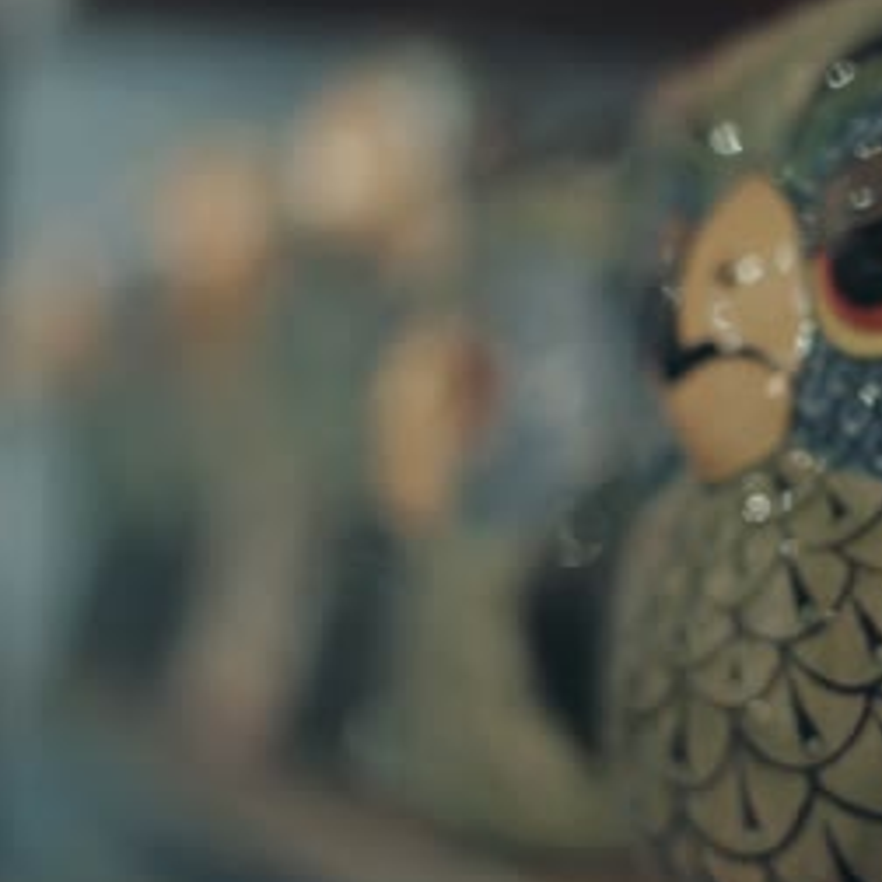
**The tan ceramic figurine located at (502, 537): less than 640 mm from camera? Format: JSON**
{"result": true}

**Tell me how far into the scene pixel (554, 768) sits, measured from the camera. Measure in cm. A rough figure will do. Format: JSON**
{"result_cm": 46}

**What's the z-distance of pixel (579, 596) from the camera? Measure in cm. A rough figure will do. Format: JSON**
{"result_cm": 46}

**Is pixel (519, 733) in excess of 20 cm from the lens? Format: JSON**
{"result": true}

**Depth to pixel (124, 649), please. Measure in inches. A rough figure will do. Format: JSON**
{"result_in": 28}

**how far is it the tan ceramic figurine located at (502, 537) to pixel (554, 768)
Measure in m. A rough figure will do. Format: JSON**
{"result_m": 0.04}

